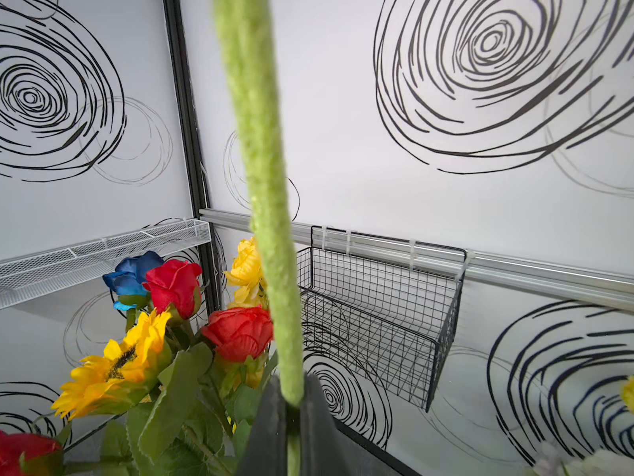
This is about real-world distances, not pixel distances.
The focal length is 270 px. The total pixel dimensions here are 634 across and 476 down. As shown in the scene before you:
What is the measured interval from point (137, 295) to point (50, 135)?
0.495 m

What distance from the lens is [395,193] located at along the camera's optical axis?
452 mm

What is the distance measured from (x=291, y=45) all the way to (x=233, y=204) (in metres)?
0.381

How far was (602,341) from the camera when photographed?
36.2 cm

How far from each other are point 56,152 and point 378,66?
64.1 cm

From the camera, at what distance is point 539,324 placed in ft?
1.290

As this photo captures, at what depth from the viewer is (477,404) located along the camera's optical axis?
46.7 centimetres

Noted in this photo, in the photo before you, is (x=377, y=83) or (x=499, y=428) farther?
(x=499, y=428)

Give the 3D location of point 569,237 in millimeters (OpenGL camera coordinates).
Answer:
(299, 1, -348)

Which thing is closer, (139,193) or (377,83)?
(377,83)

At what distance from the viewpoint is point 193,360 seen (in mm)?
222

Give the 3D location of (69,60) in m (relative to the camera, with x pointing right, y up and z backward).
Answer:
(-0.508, 0.339, -0.494)

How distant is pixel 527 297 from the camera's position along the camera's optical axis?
1.287 ft

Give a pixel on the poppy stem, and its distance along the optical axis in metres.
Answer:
(265,207), 0.054 metres

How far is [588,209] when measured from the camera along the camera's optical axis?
334 millimetres

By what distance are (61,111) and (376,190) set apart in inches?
25.49

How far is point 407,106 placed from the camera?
0.411 metres

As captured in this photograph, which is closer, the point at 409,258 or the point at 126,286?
the point at 126,286
